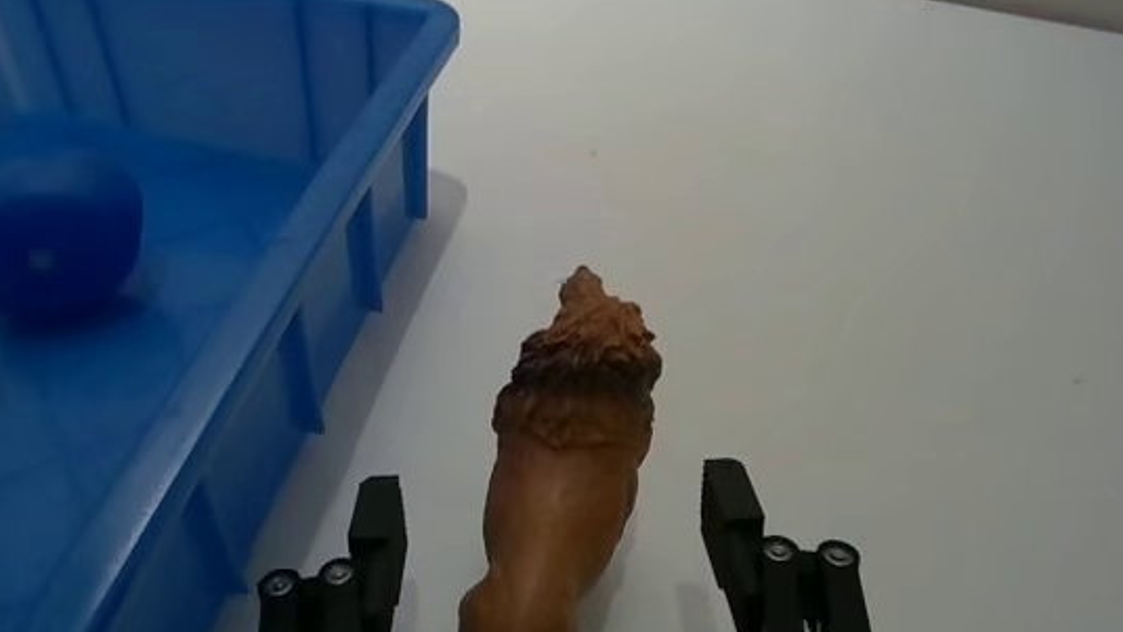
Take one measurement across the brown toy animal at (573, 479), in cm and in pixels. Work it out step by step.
Actual span ≈ 2.9 cm
Edges: (495, 465), (634, 490)
Apparent span = √((634 − 495)² + (490 − 465)²) = 141 px
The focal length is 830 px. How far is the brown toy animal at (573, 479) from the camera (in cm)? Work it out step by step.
Depth = focal length × actual span / apparent span = 830 × 2.9 / 141 = 17.1 cm
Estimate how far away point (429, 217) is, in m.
0.30
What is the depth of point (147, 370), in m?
0.23
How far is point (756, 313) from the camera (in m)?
0.28
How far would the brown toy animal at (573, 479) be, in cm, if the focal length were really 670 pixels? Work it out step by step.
Depth = focal length × actual span / apparent span = 670 × 2.9 / 141 = 13.8 cm
